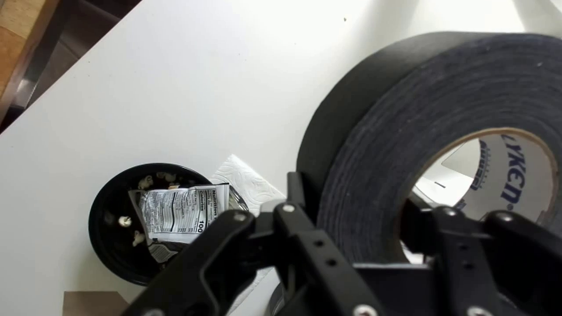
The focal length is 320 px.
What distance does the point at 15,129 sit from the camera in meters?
0.426

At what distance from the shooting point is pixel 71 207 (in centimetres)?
46.3

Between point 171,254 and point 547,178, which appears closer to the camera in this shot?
point 547,178

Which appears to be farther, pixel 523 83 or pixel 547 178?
pixel 547 178

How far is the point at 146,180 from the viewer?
1.491 ft

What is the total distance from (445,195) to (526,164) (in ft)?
0.914

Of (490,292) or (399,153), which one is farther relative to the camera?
(399,153)

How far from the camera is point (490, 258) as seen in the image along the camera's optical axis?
115 mm

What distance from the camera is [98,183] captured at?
46.2cm

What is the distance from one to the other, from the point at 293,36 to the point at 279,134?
14.2 cm

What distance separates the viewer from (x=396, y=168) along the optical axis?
12.6 cm

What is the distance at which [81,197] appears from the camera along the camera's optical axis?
462 millimetres

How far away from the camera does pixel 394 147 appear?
12.2cm

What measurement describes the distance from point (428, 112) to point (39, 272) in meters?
0.579

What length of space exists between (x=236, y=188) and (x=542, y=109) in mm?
417

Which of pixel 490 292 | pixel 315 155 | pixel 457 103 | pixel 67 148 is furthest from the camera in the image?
pixel 67 148

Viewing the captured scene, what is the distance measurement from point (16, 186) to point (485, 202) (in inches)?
21.57

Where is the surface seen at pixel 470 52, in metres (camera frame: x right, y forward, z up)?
(0.063, 0.109, 0.036)

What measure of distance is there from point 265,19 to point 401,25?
0.674ft

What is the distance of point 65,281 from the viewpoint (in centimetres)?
48.9

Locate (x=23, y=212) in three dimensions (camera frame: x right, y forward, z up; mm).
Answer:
(-364, 453, -74)

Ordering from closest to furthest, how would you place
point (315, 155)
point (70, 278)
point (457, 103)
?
point (457, 103) < point (315, 155) < point (70, 278)

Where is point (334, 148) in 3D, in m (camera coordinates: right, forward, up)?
(0.020, 0.124, 0.004)
